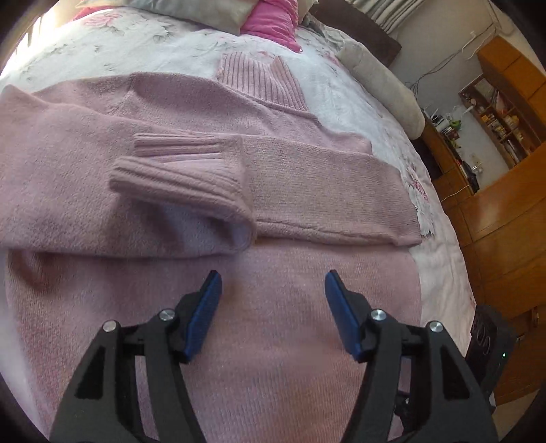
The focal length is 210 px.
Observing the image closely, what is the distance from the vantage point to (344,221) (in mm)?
201

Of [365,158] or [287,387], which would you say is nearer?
[287,387]

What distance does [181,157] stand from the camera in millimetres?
147

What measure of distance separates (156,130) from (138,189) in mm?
86

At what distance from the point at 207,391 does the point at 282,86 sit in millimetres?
363

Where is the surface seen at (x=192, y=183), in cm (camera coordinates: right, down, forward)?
(-4.5, -2.2, 10.9)

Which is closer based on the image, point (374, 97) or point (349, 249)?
point (349, 249)

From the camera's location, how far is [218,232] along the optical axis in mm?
137

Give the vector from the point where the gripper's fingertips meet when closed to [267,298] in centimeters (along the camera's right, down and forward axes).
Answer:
(-0.4, 1.7, 0.9)

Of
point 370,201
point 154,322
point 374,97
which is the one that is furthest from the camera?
point 374,97

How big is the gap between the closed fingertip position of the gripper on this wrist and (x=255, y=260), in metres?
0.024

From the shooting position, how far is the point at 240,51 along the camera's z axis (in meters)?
0.291

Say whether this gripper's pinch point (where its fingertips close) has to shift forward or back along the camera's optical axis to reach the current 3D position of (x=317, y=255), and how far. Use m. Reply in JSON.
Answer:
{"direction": "forward", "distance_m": 0.047}

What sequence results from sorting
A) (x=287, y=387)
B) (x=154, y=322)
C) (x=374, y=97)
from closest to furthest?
(x=154, y=322) < (x=287, y=387) < (x=374, y=97)

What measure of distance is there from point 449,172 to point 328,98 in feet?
6.084

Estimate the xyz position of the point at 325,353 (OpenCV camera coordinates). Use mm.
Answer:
(41, 102, 139)

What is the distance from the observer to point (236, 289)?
132 millimetres

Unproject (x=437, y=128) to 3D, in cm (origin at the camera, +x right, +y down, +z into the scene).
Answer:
(172.2, -99.9, 153.5)

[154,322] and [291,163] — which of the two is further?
[291,163]

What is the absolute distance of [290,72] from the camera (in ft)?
0.923

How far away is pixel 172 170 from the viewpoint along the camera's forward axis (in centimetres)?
10.6

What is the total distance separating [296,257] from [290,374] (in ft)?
0.302

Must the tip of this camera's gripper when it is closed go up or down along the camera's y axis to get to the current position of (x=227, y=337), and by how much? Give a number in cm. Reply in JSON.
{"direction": "down", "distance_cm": 3.5}

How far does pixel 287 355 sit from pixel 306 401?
44 millimetres

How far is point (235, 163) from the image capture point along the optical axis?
16.8 cm

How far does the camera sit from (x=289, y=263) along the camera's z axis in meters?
0.161

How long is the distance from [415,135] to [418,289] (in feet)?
3.813
